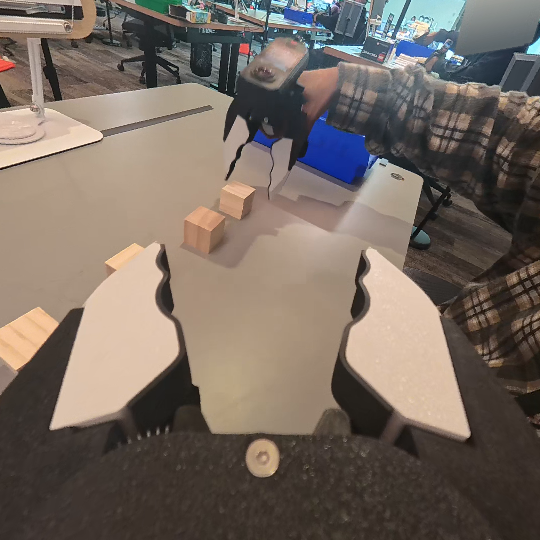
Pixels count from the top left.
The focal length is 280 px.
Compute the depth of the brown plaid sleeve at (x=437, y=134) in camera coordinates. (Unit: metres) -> I'd say 0.380 m.
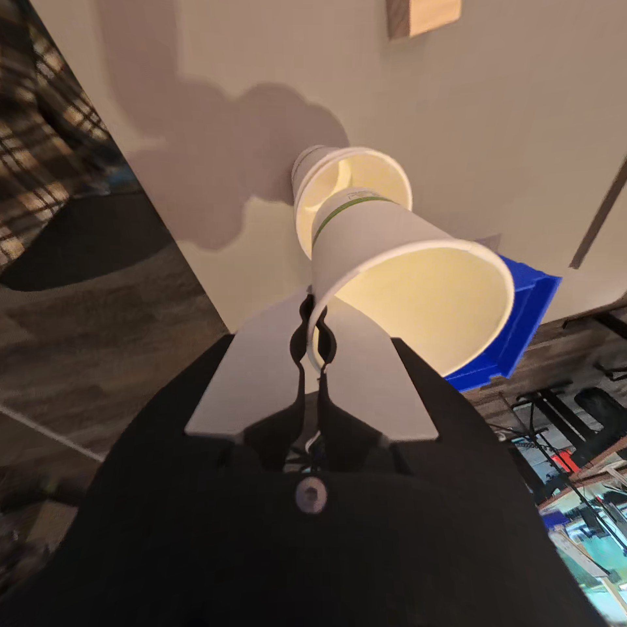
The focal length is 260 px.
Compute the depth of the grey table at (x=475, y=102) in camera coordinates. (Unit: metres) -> I'd say 0.270 m.
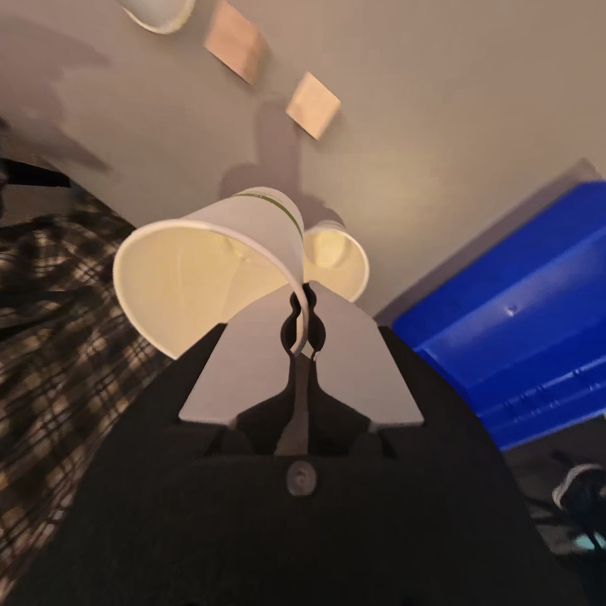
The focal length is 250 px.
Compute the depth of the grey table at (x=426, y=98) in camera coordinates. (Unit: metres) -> I'd say 0.267 m.
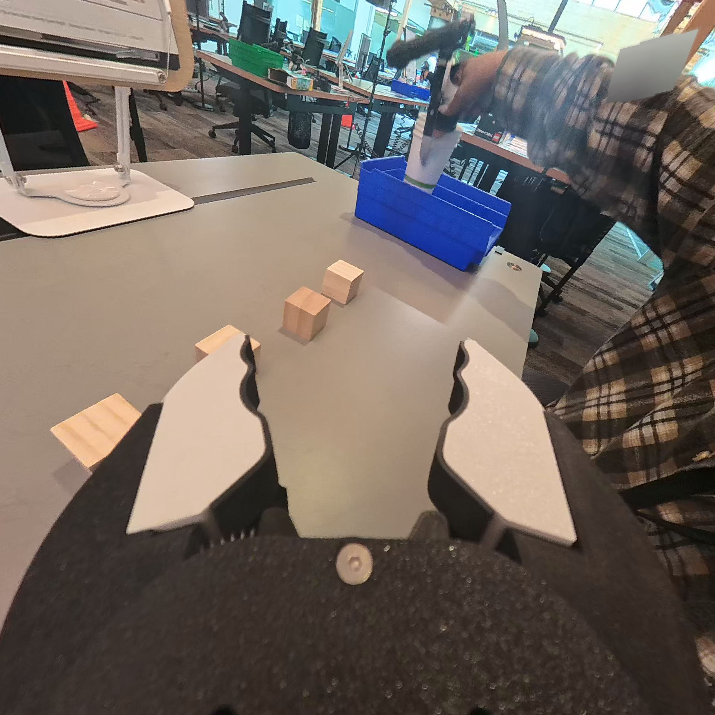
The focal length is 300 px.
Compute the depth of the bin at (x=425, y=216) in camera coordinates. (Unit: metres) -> I'd say 0.568 m.
